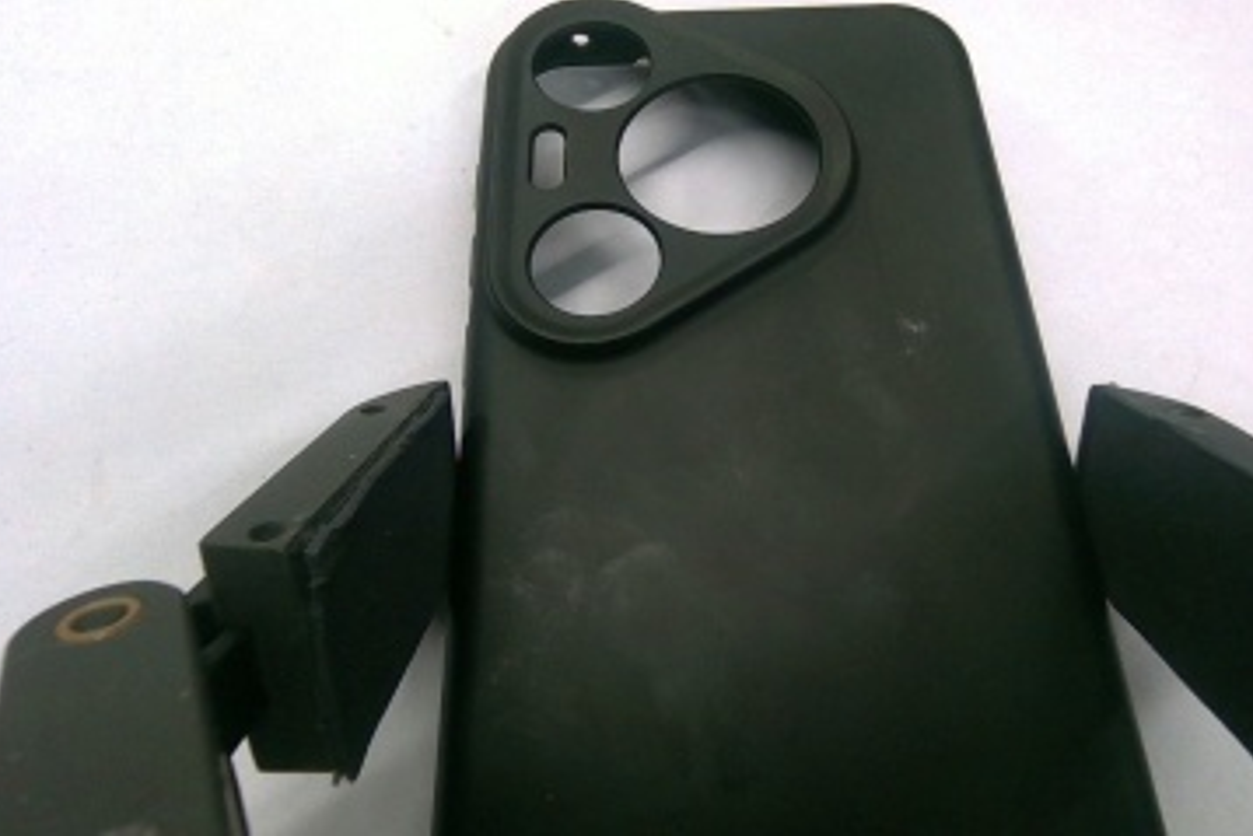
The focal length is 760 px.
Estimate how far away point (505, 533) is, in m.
0.083
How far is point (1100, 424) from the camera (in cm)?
8.3
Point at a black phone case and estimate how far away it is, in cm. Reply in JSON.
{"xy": [782, 641], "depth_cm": 7.8}
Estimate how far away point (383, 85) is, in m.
0.132
